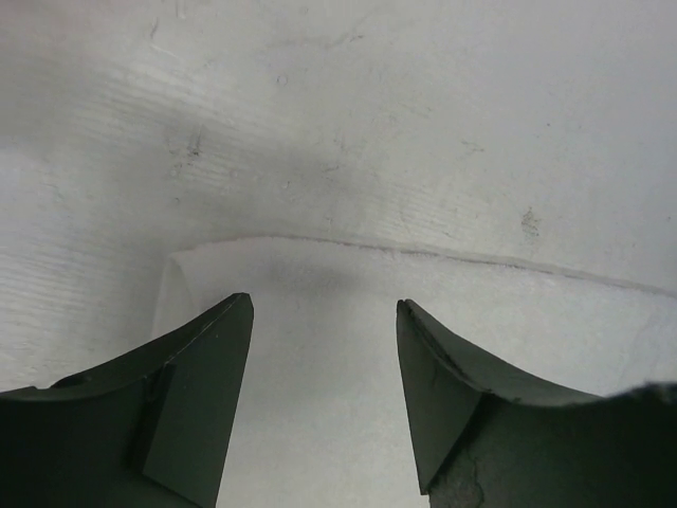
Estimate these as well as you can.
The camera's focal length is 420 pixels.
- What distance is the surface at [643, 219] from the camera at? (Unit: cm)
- 29.3 cm.
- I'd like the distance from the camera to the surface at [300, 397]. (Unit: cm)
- 21.3 cm.
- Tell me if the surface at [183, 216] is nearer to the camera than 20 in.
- Yep.
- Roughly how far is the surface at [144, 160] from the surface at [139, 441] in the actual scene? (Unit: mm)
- 122 mm.
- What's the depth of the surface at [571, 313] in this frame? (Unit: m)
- 0.285 m.
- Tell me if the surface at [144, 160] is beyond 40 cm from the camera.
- Nope.
